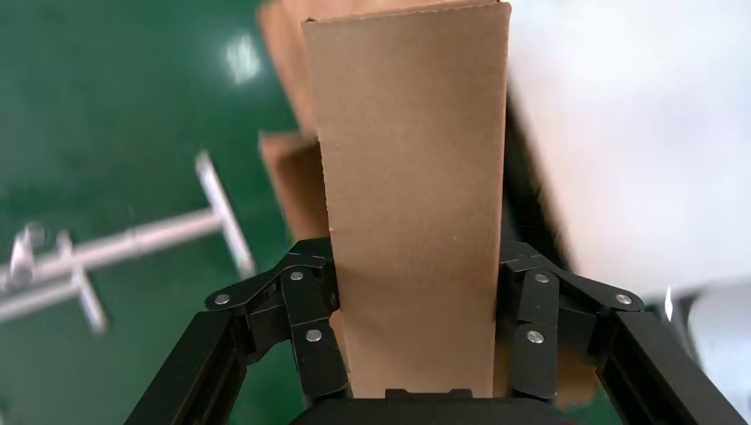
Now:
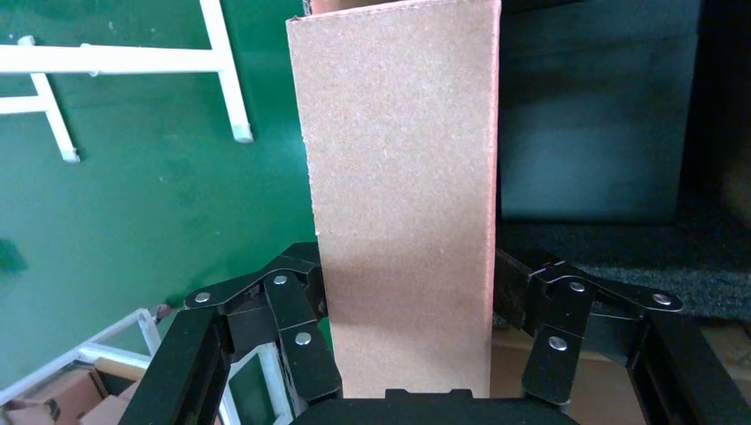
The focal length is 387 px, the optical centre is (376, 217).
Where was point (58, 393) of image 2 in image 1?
out of view
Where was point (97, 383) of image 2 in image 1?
out of view
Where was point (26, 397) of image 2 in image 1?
out of view
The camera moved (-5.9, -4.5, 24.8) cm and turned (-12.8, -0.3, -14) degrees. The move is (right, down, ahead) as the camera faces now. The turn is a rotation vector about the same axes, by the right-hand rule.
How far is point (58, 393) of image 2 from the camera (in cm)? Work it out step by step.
In image 1: out of view, so can't triangulate
Depth: about 130.6 cm
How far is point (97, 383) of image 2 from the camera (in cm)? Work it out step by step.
In image 1: out of view, so can't triangulate
Depth: about 142.4 cm
